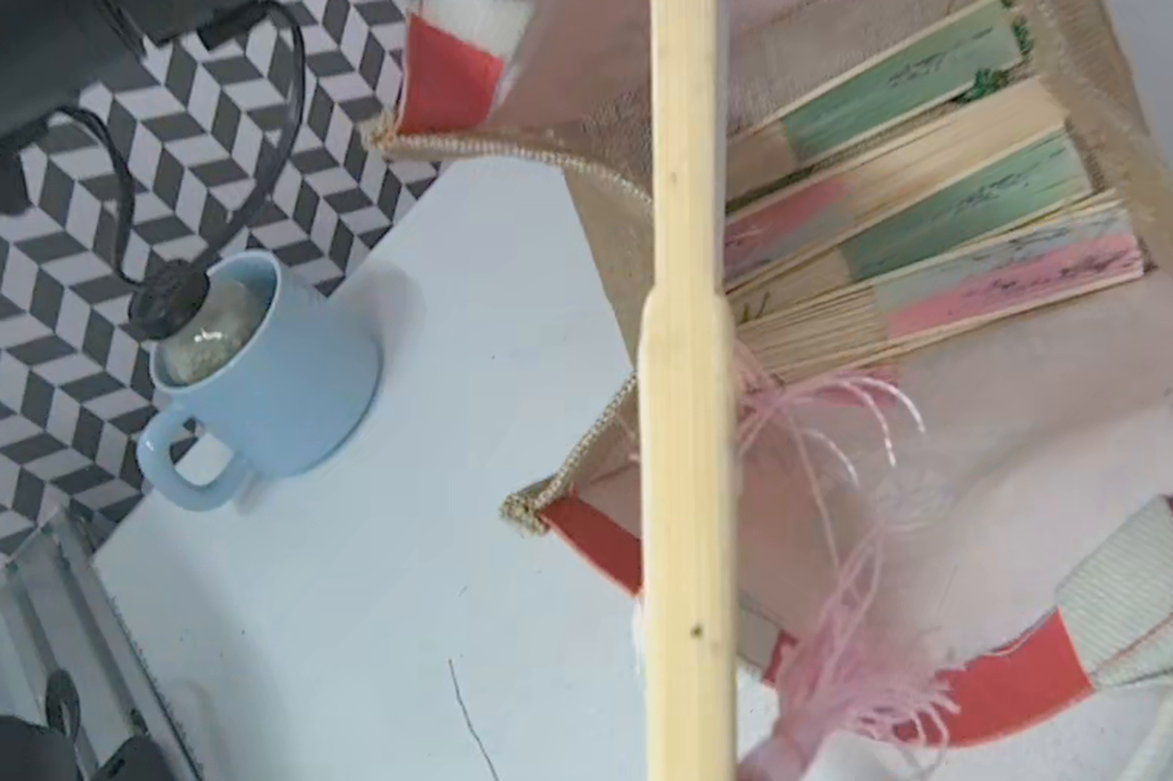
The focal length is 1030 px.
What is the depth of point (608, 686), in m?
0.448
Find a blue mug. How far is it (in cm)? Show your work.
Position in the image: (263, 375)
Edge pixels: (194, 508), (316, 291)
Span in the image = sqrt((316 - 194)^2 + (508 - 291)^2) = 249 px
Actual span: about 13.9 cm
Depth = focal length * actual span / span in the image = 1030 * 13.9 / 249 = 57.5 cm
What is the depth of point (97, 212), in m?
0.657
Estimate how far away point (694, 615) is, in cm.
8.4
